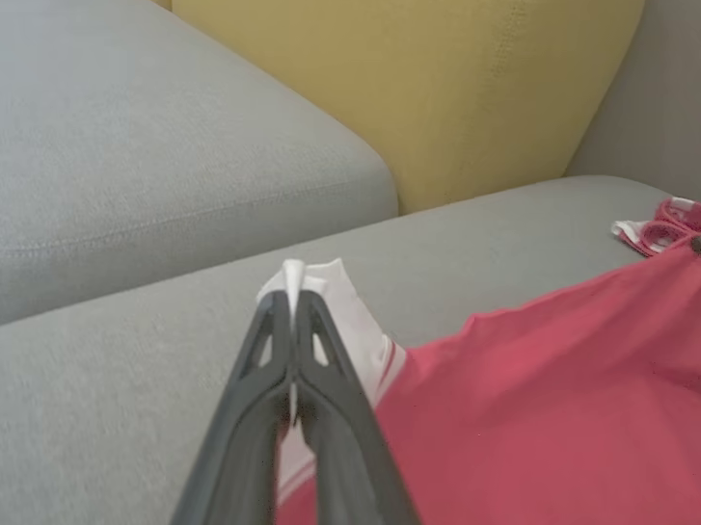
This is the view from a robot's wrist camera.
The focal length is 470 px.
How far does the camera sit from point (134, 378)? Around 27.8 centimeters.
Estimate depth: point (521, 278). 42.5 centimeters, roughly.
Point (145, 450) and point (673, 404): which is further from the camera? I think point (673, 404).
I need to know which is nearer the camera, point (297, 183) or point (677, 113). The nearer one is point (297, 183).
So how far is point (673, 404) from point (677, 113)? ~57.0 centimeters
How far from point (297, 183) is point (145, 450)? They're about 40.0 centimeters apart.
